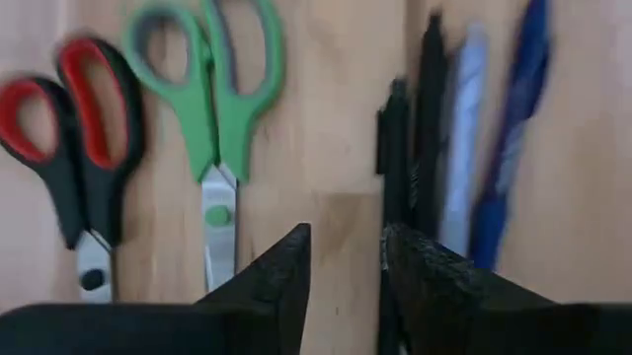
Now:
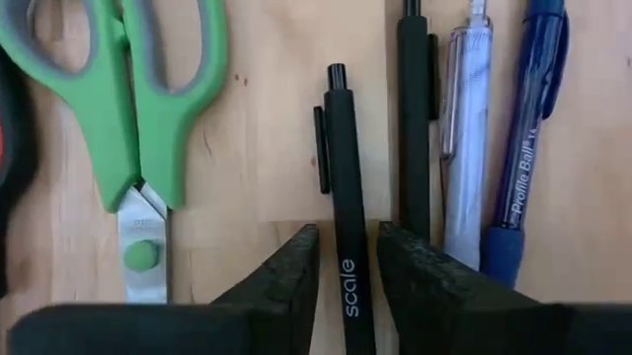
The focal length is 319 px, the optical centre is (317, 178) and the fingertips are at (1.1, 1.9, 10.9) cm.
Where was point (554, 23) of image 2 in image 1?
[537, 43]
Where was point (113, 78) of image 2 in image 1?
[202, 89]
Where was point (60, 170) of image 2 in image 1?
[162, 154]
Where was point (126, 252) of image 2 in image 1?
[207, 213]
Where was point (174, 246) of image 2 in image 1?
[241, 209]
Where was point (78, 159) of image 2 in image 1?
[176, 148]
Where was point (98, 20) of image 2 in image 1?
[193, 45]
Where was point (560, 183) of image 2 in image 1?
[543, 169]
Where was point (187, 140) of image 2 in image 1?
[252, 132]
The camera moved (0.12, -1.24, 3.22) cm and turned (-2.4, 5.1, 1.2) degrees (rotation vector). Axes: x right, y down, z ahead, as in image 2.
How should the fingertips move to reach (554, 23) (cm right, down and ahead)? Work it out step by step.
In image 1: (537, 43)
Lens distortion: small
Without the rotation = (537, 43) rotated by (2.4, -5.1, -1.2) degrees = (498, 31)
Parallax in x = 498 - 554 = -56 px
Pixels from centre = 498 - 317 = 181 px
Depth = (focal length * move right - pixels from centre * move ahead) / parallax = (319 * 0.12 - 181 * 3.22) / (-56) = (38.28 - 582.82) / (-56) = -544.54 / (-56) = 9.7 cm
Right of the camera = (x - centre x) * depth / focal length = (554 - 317) * 9.7 / 319 = 7.2 cm
Down from the camera = (y - centre y) * depth / focal length = (23 - 178) * 9.7 / 319 = -4.7 cm
Offset = (right, down, depth) - fingertips = (7.2, -4.7, 9.7) - (1.1, 1.9, 10.9) = (6.1, -6.6, -1.2) cm
Between the fingers? no
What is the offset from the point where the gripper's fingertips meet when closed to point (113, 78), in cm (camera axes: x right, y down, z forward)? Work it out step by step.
In image 1: (202, 89)
Lens distortion: small
Without the rotation = (202, 89) rotated by (2.4, -5.1, -1.2) degrees = (165, 74)
Parallax in x = 165 - 113 = 52 px
Pixels from centre = 165 - 317 = -152 px
Depth = (focal length * move right - pixels from centre * move ahead) / parallax = (319 * 0.12 - (-152) * 3.22) / 52 = (38.28 - (-489.44)) / 52 = 527.72 / 52 = 10.1 cm
Right of the camera = (x - centre x) * depth / focal length = (113 - 317) * 10.1 / 319 = -6.5 cm
Down from the camera = (y - centre y) * depth / focal length = (78 - 178) * 10.1 / 319 = -3.2 cm
Offset = (right, down, depth) - fingertips = (-6.5, -3.2, 10.1) - (1.1, 1.9, 10.9) = (-7.6, -5.1, -0.8) cm
Between the fingers? no
